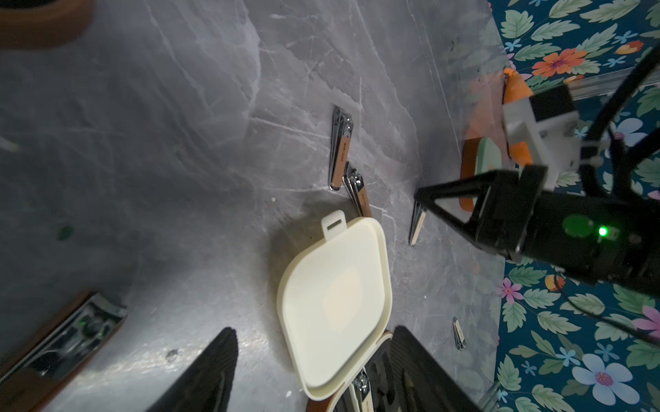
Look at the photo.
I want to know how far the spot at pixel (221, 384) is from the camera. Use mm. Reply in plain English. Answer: Relative to the camera, the spot at pixel (221, 384) sits at a depth of 79 mm.
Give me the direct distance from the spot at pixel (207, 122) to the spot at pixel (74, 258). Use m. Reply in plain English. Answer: The vector from the spot at pixel (207, 122) to the spot at pixel (74, 258) has a length of 0.079 m.
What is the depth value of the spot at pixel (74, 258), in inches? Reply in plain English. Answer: The distance between the lens and the spot at pixel (74, 258) is 3.6 in.
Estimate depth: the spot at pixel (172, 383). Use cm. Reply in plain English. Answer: From the viewpoint of this photo, the spot at pixel (172, 383) is 11.7 cm away.
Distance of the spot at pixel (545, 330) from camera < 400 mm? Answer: no
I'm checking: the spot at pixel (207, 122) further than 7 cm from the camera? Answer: yes
